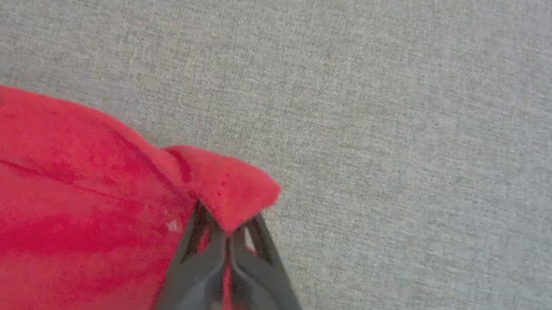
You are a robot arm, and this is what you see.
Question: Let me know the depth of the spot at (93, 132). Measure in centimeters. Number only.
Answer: 12.7

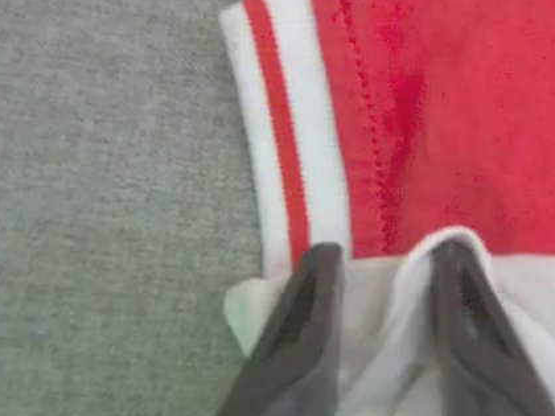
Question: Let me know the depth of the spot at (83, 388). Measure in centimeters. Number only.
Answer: 10.4

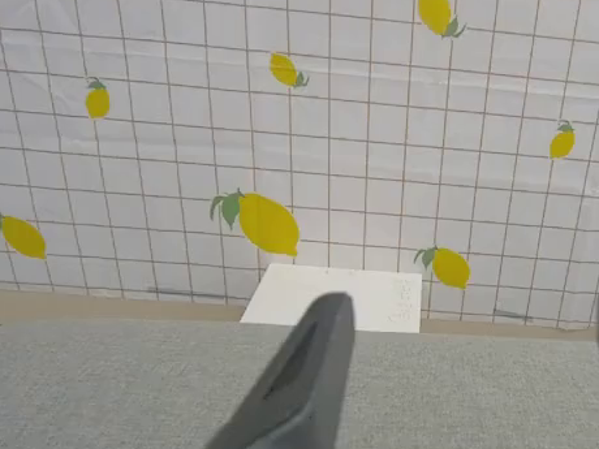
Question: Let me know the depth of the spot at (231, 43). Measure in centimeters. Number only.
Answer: 83.5

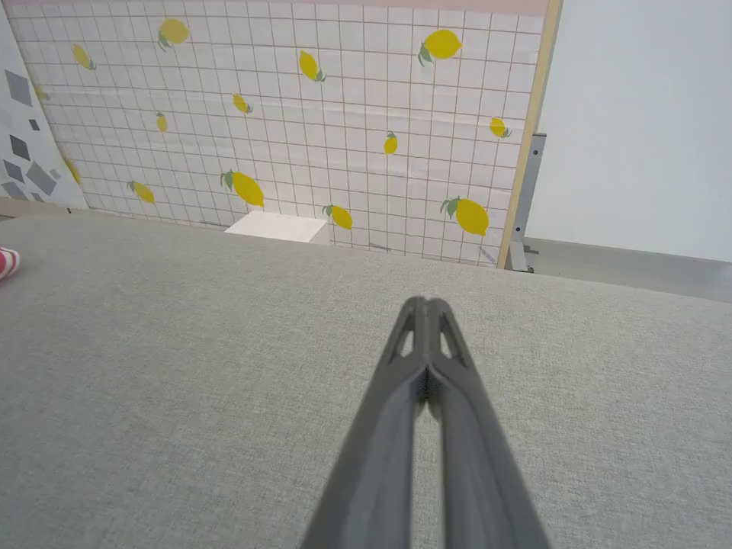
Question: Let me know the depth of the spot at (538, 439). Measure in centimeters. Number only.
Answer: 23.0

